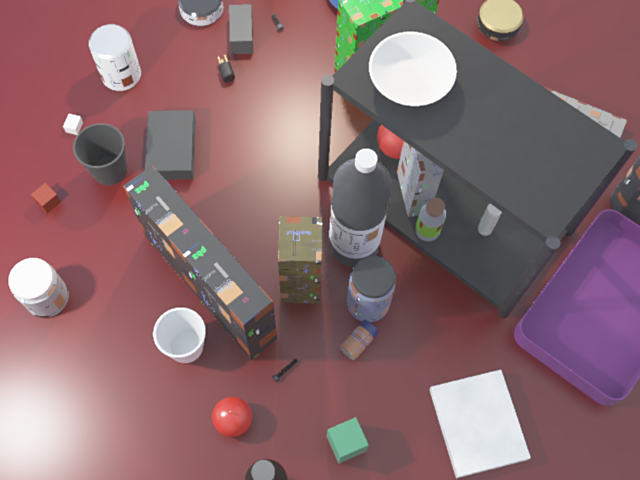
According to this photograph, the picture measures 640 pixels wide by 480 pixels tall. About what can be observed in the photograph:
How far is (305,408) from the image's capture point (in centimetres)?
135.7

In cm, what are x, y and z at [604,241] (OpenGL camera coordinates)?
(49.9, -0.3, -147.8)

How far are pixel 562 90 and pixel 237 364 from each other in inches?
31.57

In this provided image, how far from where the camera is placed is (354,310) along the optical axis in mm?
1384

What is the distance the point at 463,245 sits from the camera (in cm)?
145.6

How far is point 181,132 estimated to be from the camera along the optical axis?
4.951 ft

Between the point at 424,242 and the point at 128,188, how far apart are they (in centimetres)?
51.0

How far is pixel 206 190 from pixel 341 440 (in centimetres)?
51.1

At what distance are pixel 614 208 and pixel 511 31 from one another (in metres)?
0.396

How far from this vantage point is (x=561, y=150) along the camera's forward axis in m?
1.197

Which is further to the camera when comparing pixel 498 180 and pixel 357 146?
pixel 357 146

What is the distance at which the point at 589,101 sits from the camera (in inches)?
62.73

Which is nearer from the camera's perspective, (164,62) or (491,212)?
(491,212)

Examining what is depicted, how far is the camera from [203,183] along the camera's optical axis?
151.1cm

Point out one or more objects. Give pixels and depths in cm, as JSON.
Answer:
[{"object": "charger", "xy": [226, 71], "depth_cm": 157.4}, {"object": "block", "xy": [73, 124], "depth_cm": 153.0}]

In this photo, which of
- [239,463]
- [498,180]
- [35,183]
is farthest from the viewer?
[35,183]

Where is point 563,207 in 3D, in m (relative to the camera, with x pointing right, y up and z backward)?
(0.336, 0.045, -1.163)

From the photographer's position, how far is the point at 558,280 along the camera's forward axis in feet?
4.750
